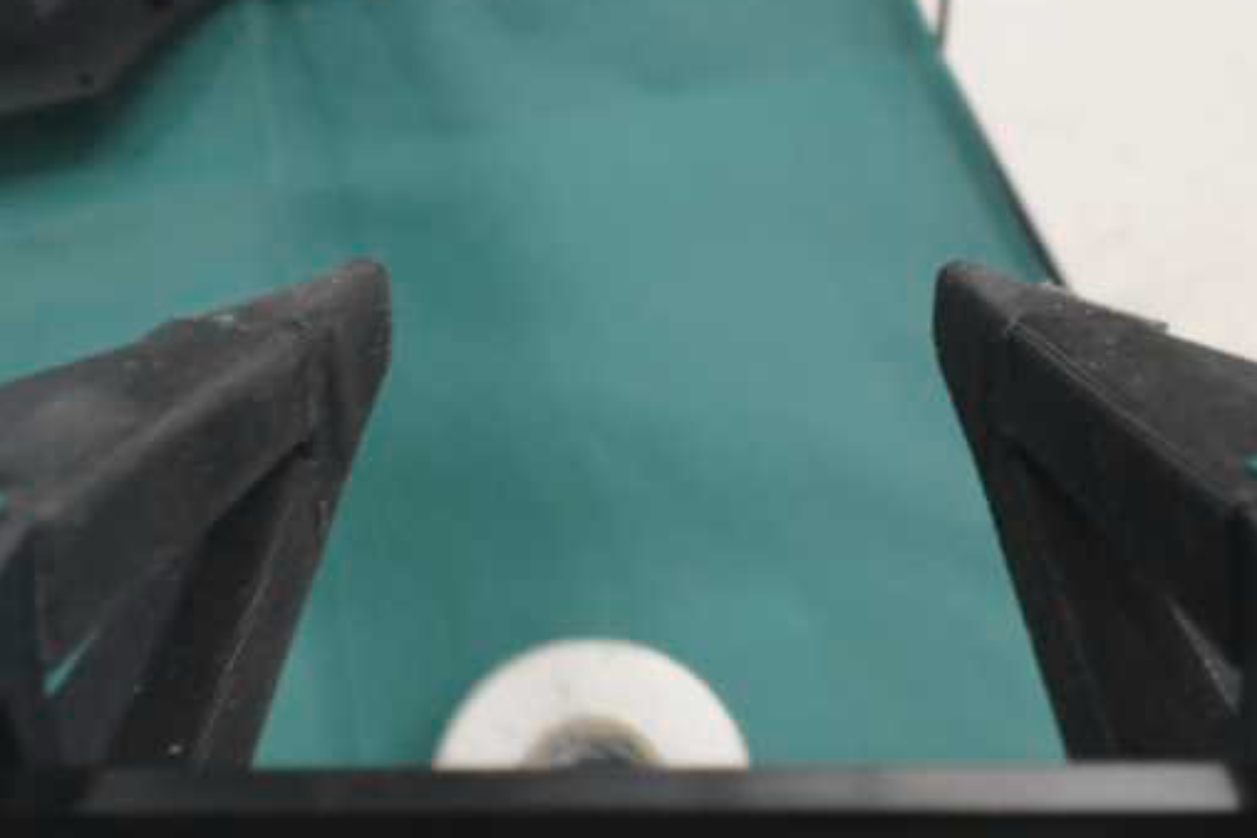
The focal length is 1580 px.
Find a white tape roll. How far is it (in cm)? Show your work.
Pixel: (566, 702)
Edge pixels: (461, 706), (719, 703)
Size in pixels = sqrt((719 - 461)**2 + (706 - 703)**2) = 258 px
Real size ~ 6.4 cm
Distance from the camera = focal length * real size / size in pixels = 1580 * 6.4 / 258 = 39.2 cm
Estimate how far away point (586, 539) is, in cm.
44.1
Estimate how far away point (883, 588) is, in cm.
43.0
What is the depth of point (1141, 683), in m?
0.126
